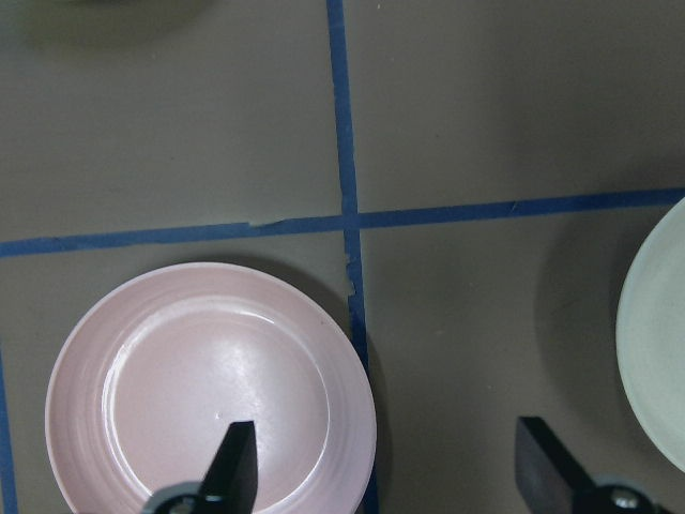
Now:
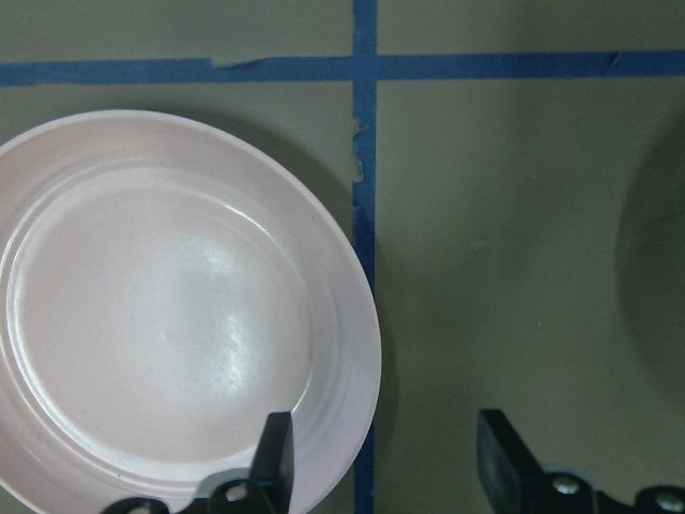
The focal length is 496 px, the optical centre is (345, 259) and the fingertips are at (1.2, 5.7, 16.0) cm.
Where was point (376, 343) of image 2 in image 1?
[371, 409]
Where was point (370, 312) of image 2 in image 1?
[366, 385]
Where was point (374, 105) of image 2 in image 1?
[358, 245]
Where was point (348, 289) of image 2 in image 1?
[349, 371]
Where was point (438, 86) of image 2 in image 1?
[400, 230]
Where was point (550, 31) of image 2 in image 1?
[469, 191]
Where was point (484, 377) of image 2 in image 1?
[454, 430]
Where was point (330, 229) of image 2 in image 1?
[334, 329]
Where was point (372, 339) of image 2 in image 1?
[368, 406]
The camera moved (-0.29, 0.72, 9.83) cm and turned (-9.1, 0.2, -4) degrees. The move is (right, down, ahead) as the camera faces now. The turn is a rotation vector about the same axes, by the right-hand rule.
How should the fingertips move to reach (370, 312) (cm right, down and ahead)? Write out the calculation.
Same point in image 1: (366, 385)
Lens distortion: small, but the point shifts too little to triangulate reliably
Estimated depth ≈ 21.0 cm
Right of the camera = (x − centre x) × depth ÷ focal length = (370 − 345) × 21.0 ÷ 496 = 1.1 cm
Down from the camera = (y − centre y) × depth ÷ focal length = (312 − 259) × 21.0 ÷ 496 = 2.2 cm
From the fingertips = (right, down, depth) − fingertips = (1.1, 2.2, 21.0) − (1.2, 5.7, 16.0) = (-0.1, -3.5, 5.0) cm
Between the fingers? no
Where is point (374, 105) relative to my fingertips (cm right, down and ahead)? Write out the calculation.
Same point in image 1: (358, 245)
Lens distortion: small
With the camera's turn undone = (358, 245) rotated by (9.1, -0.2, 4) degrees = (360, 166)
Disparity in y = 166 − 105 = 61 px
Pixels from centre = 166 − 259 = -93 px
Depth = (focal length × move down − pixels from centre × move ahead) ÷ disparity = (496 × 0.72 − (-93) × 9.83) ÷ 61 = (357.12 − (-914.19)) ÷ 61 = 1271.31 ÷ 61 = 20.8 cm
Right of the camera = (x − centre x) × depth ÷ focal length = (374 − 345) × 20.8 ÷ 496 = 1.2 cm
Down from the camera = (y − centre y) × depth ÷ focal length = (105 − 259) × 20.8 ÷ 496 = -6.5 cm
From the fingertips = (right, down, depth) − fingertips = (1.2, -6.5, 20.8) − (1.2, 5.7, 16.0) = (0.0, -12.2, 4.8) cm
Between the fingers? no
